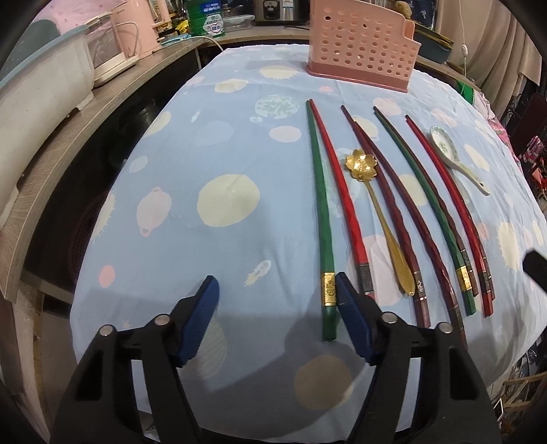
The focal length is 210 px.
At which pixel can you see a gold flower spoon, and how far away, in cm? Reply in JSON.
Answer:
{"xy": [374, 204], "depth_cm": 14.4}

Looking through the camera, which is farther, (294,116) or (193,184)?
(294,116)

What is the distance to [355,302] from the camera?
0.086 metres

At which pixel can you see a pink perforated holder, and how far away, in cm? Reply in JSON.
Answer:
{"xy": [362, 51], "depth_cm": 21.7}

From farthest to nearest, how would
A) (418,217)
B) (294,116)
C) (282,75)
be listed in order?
1. (282,75)
2. (294,116)
3. (418,217)

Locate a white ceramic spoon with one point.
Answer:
(450,156)

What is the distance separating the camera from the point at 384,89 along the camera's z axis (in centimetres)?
25.0

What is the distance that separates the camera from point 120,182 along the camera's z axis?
0.169 m

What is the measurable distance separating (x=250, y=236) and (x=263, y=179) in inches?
1.90

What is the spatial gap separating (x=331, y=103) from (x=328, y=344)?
0.244m

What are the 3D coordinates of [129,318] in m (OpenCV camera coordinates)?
(-0.098, 0.066, 0.106)

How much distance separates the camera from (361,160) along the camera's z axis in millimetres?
156

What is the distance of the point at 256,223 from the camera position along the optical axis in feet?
0.456

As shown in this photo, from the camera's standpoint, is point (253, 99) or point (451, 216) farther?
point (253, 99)

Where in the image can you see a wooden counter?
(68, 150)

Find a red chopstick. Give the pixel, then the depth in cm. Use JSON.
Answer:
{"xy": [345, 196], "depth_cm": 14.5}

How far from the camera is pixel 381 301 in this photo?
110 mm

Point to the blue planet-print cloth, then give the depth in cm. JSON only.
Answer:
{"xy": [191, 143], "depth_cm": 18.6}

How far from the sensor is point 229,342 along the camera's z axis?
0.101 m

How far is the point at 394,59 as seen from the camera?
0.218 metres

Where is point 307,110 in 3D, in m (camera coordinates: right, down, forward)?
(0.036, -0.122, 0.207)

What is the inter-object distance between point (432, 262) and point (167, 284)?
0.601ft

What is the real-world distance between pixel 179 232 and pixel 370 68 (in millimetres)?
348
